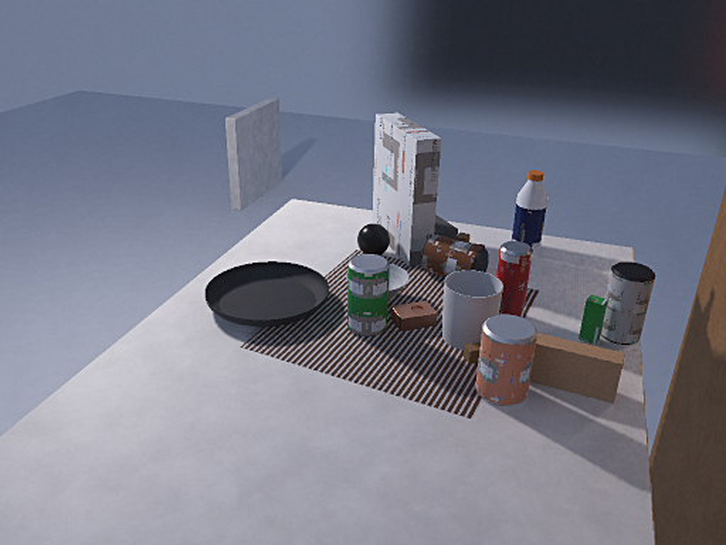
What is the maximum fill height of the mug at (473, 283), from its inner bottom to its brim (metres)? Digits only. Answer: 0.092
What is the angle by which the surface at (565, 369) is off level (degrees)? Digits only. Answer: 90
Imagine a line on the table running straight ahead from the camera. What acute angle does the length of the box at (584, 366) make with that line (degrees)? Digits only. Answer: 67
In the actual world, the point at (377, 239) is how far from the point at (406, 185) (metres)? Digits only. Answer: 0.122
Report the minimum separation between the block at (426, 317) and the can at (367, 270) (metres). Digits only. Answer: 0.015
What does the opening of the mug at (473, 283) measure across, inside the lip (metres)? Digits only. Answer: 0.089
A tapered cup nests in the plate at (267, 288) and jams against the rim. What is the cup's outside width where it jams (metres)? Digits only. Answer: 0.213
